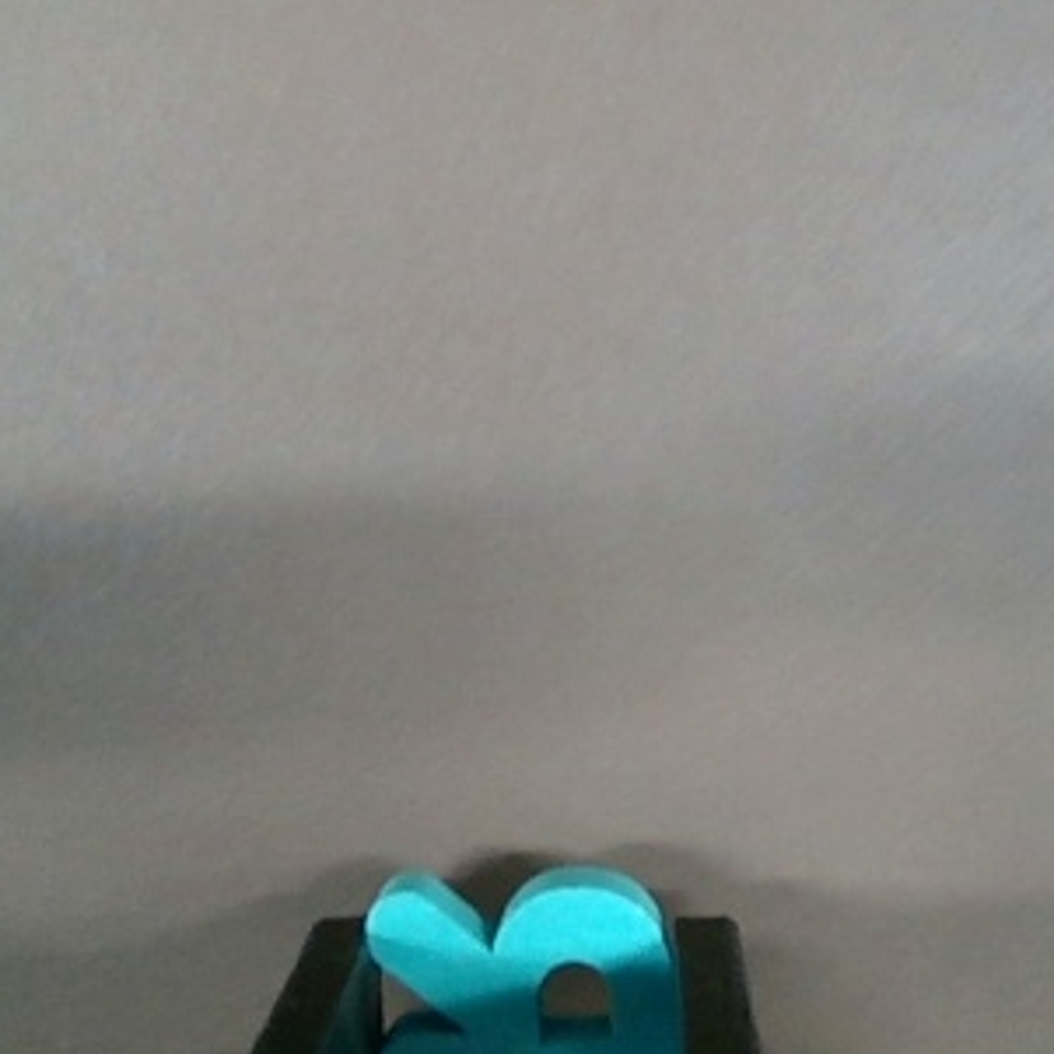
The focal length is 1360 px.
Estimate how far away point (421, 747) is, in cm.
17.2
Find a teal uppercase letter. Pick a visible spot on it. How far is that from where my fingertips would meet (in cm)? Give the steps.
Where the fingertips would meet: at (524, 981), depth ~ 16.4 cm
Teal uppercase letter: at (477, 1052), depth ~ 14.5 cm
Ahead = object depth - fingertip depth = 14.5 - 16.4 = -1.9 cm
Right of the fingertips ~ -0.4 cm
Down from the fingertips ~ 0.1 cm
Total distance = sqrt(ahead**2 + right**2 + down**2) = sqrt((-1.9)**2 + (-0.4)**2 + 0.1**2) = 1.9 cm
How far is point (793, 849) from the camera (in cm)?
17.1
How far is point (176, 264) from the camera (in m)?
0.170
